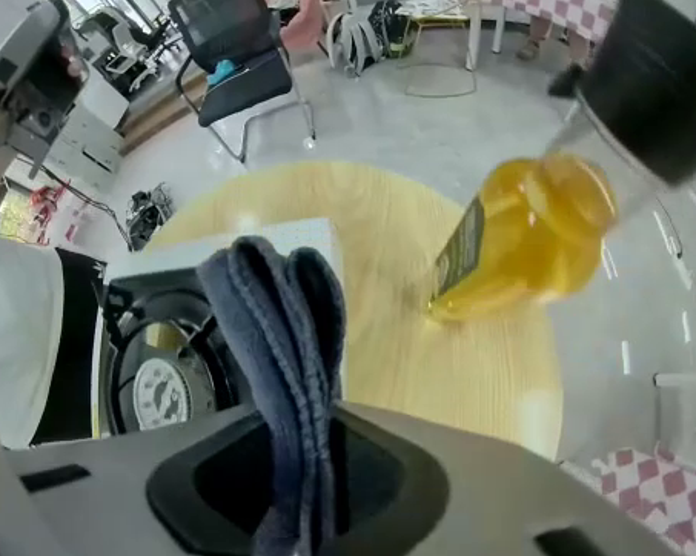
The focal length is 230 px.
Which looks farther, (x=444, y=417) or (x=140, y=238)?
(x=140, y=238)

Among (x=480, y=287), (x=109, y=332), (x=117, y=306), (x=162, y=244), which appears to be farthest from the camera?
(x=162, y=244)

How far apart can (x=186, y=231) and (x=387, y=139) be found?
1214mm

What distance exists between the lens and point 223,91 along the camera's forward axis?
87.4 cm

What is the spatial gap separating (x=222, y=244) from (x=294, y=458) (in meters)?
0.149

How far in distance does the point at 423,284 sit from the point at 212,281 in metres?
0.181

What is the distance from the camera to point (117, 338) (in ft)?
0.429

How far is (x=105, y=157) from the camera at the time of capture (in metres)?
1.517

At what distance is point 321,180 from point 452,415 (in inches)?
10.52

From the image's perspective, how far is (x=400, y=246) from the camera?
220 mm

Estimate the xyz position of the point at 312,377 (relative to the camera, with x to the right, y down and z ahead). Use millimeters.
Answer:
(-11, 32, 70)

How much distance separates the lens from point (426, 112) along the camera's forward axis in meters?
1.181

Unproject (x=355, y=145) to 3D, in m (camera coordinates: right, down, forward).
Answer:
(0.062, -0.727, 1.184)

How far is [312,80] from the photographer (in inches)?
55.48

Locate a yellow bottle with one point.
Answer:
[518, 241]

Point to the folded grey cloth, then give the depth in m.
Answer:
(281,346), 0.067 m

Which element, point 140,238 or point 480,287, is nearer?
point 480,287

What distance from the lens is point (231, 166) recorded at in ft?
4.233

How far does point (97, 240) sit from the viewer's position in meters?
1.376
